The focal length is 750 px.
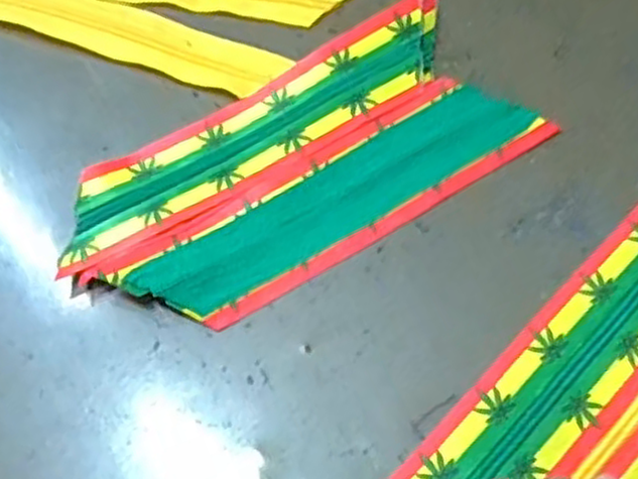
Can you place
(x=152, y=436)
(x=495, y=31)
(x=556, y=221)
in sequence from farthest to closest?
(x=495, y=31), (x=556, y=221), (x=152, y=436)

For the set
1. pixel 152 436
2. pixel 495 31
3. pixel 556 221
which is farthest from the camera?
pixel 495 31

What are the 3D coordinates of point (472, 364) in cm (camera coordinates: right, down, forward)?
(5.8, 4.8, 28.8)

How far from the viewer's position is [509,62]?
354mm

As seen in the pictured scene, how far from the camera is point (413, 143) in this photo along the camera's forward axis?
324mm

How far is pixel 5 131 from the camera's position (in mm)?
336

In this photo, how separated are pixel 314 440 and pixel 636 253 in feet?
0.493

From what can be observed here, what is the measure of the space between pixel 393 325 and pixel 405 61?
12.0 cm

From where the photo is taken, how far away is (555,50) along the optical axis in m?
0.357

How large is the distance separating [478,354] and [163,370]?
12.1 cm

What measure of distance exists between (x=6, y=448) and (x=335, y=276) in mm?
140

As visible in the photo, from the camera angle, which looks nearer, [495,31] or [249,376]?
[249,376]

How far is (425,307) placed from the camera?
0.978 feet

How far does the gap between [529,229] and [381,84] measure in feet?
0.292

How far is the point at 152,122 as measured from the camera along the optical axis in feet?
1.115

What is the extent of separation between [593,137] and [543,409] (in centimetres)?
12.8

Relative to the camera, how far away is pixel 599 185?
32.5cm

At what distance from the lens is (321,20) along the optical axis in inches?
14.41

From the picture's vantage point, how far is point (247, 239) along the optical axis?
0.308m

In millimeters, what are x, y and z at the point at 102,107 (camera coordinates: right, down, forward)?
(-98, -60, 343)

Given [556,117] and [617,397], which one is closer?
[617,397]

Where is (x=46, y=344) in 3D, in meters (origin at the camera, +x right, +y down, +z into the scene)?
(-0.107, 0.041, 0.293)

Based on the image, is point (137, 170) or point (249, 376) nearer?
point (249, 376)
